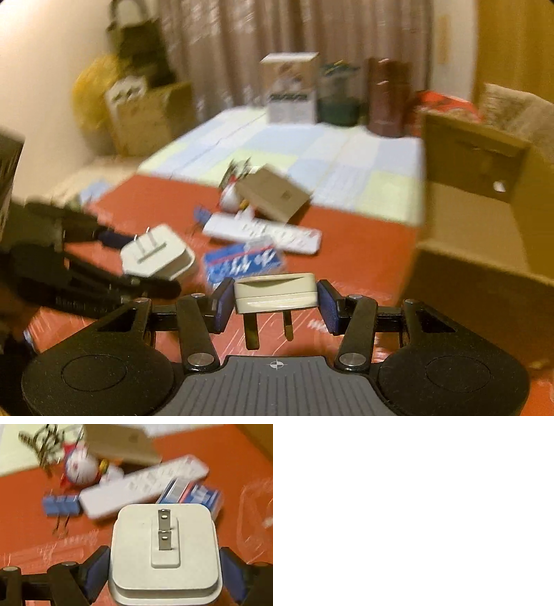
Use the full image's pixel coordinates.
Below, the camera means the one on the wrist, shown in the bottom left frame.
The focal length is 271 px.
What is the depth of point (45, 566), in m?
0.23
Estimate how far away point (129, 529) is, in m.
0.14
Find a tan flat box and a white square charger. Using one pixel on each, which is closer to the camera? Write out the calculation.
Tan flat box: pixel (119, 440), depth ≈ 31.5 cm
White square charger: pixel (164, 553), depth ≈ 13.1 cm
Comparison: 13.1 < 31.5
Closer: white square charger
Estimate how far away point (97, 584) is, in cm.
11.4
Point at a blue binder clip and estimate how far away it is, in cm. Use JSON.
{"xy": [62, 505], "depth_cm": 26.7}
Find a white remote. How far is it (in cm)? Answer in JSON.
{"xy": [144, 485], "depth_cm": 28.5}
